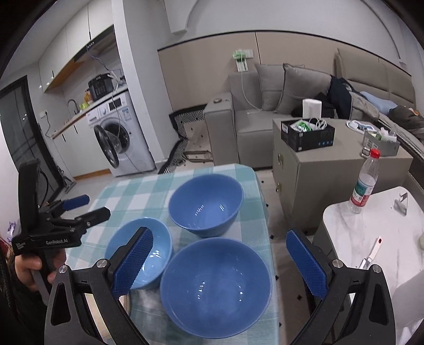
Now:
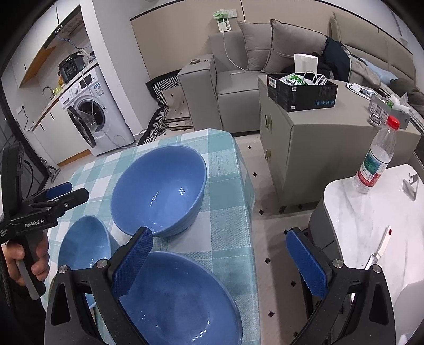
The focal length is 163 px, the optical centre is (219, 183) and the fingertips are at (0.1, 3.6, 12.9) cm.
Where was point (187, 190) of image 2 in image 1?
[226, 206]
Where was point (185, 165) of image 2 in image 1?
[224, 189]
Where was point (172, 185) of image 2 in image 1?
[211, 204]
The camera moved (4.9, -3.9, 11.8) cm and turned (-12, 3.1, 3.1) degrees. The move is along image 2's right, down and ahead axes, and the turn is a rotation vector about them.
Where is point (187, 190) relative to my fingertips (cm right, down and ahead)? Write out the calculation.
Match in image 1: (226, 206)
Lens distortion: small
Corrected for the turn = (226, 206) rotated by (12, -3.1, -3.1) degrees = (217, 172)
Shift in x = 217 − 187 = 30 px
Pixels from centre = 217 − 219 = -2 px
Depth = (focal length × move right − pixels from centre × move ahead) ÷ shift = (163 × 4.9 − (-2) × 11.8) ÷ 30 = (798.7 − (-23.6)) ÷ 30 = 822.3 ÷ 30 = 27.4 cm
Right of the camera = (x − centre x) × depth ÷ focal length = (187 − 219) × 27.4 ÷ 163 = -5.4 cm
Down from the camera = (y − centre y) × depth ÷ focal length = (190 − 183) × 27.4 ÷ 163 = 1.2 cm
Offset = (right, down, depth) − fingertips = (-5.4, 1.2, 27.4) − (0.1, 3.6, 12.9) = (-5.5, -2.4, 14.5) cm
Is that point where the fingertips would close? no
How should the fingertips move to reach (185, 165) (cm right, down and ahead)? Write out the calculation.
Match in image 1: (224, 189)
Lens distortion: small
Corrected for the turn = (224, 189) rotated by (12, -3.1, -3.1) degrees = (215, 155)
Shift in x = 215 − 185 = 30 px
Pixels from centre = 215 − 219 = -4 px
Depth = (focal length × move right − pixels from centre × move ahead) ÷ shift = (163 × 4.9 − (-4) × 11.8) ÷ 30 = (798.7 − (-47.2)) ÷ 30 = 845.9 ÷ 30 = 28.2 cm
Right of the camera ≈ -6.1 cm
Down from the camera ≈ -3.1 cm
Offset = (right, down, depth) − fingertips = (-6.1, -3.1, 28.2) − (0.1, 3.6, 12.9) = (-6.2, -6.7, 15.3) cm
Is that point where the fingertips would close? no
